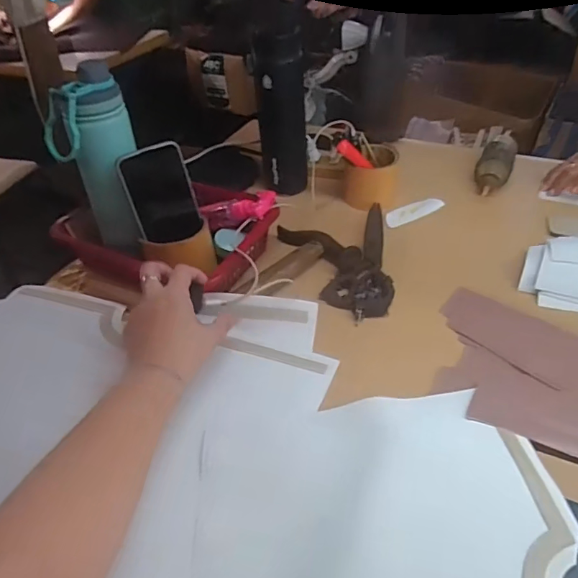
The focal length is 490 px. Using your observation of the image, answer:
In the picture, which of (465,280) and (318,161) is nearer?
(465,280)

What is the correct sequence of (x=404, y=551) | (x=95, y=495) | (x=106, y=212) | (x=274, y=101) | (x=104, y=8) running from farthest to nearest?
(x=104, y=8) → (x=274, y=101) → (x=106, y=212) → (x=404, y=551) → (x=95, y=495)

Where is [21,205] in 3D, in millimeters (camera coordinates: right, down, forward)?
(-936, -291, 1708)

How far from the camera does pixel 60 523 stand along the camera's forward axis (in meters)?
0.293

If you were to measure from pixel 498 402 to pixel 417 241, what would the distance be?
27.4cm

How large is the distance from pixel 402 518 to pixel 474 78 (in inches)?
89.26

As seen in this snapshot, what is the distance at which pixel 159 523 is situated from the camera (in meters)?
0.405

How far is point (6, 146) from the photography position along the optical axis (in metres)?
1.656

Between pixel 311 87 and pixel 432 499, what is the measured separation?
2.927 ft

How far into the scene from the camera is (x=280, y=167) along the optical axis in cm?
76.0

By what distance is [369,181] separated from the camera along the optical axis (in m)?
0.726

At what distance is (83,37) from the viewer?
1.663 metres

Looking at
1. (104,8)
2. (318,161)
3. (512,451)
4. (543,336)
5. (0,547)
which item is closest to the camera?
(0,547)

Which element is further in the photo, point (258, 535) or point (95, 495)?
point (258, 535)

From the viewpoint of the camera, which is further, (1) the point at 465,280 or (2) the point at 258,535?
(1) the point at 465,280

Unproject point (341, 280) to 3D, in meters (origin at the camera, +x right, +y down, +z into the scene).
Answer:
(0.067, -0.010, 0.614)

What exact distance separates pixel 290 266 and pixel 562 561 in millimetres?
405

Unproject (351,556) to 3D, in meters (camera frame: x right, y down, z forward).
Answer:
(0.049, 0.212, 0.386)

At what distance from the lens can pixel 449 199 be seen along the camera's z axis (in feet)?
2.458

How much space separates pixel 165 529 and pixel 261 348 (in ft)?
0.657

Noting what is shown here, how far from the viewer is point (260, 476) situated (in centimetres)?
44.3

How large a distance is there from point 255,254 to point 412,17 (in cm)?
242.3

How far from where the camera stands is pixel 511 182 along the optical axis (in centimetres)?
77.1
